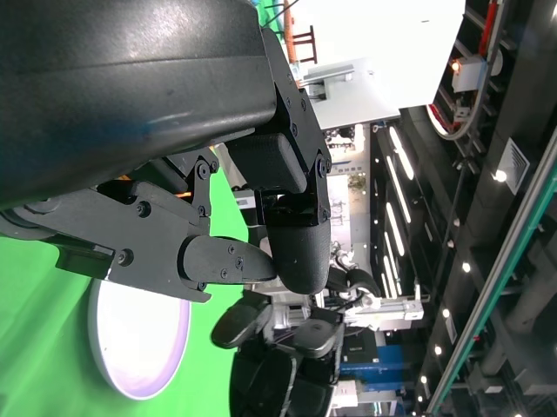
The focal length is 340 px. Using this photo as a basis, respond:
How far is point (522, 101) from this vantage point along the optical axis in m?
3.45

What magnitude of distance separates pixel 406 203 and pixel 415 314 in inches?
134.96

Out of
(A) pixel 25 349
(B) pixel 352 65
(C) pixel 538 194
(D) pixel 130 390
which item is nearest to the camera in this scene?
(A) pixel 25 349

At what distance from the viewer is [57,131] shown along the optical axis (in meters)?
0.06

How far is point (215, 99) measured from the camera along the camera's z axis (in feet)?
0.28

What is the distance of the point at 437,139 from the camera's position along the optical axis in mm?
5112

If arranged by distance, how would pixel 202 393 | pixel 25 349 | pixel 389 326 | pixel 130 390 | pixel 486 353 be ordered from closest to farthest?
pixel 25 349, pixel 130 390, pixel 202 393, pixel 486 353, pixel 389 326

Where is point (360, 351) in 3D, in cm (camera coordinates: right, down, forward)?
(72.5, 135.3, 323.0)

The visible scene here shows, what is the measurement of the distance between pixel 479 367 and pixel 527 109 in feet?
12.05

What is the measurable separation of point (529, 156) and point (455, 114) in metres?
1.40

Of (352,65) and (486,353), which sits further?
(486,353)

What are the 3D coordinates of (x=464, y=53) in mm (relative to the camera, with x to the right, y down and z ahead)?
(2275, -1973, 4270)

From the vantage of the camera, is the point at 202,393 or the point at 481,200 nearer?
the point at 202,393

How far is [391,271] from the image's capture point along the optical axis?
6.05m

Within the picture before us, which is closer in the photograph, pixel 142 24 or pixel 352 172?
pixel 142 24

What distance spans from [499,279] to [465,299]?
1.33m

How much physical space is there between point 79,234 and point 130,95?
0.04 m

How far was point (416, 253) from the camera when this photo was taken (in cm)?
586.1

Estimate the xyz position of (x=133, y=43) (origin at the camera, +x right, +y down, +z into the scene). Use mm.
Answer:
(-30, -33, 67)

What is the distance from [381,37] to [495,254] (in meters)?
3.82

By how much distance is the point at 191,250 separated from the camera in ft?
0.40

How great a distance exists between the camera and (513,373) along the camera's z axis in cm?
404.9

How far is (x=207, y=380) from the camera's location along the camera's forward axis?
576 millimetres
